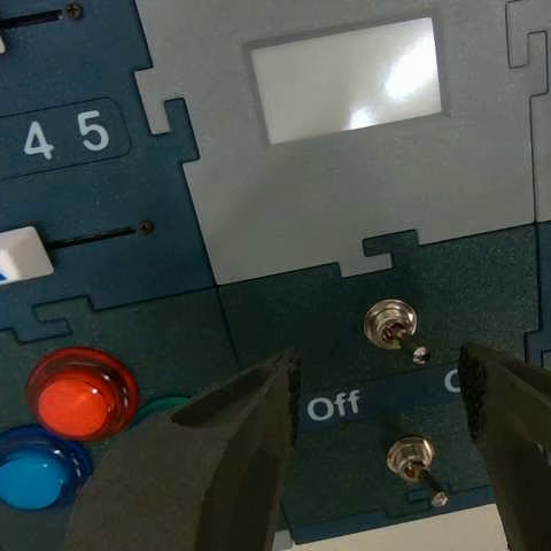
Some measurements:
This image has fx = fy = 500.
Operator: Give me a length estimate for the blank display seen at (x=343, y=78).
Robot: End to end, the blank display seen at (x=343, y=78) spans about 50 mm.
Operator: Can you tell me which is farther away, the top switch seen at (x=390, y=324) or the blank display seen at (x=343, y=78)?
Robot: Comparing the top switch seen at (x=390, y=324) with the blank display seen at (x=343, y=78), the object at greater depth is the top switch.
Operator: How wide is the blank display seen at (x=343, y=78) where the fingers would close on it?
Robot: Edge to edge, the blank display seen at (x=343, y=78) spans 26 mm.
